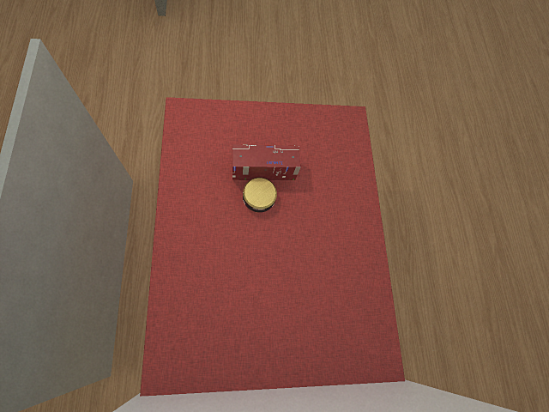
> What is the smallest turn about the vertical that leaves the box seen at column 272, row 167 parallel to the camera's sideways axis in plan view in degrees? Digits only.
3
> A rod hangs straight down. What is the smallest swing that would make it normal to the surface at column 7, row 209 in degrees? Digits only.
90
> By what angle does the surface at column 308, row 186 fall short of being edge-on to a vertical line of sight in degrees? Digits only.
90
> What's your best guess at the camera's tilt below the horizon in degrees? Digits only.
69
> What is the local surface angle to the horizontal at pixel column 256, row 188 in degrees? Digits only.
0
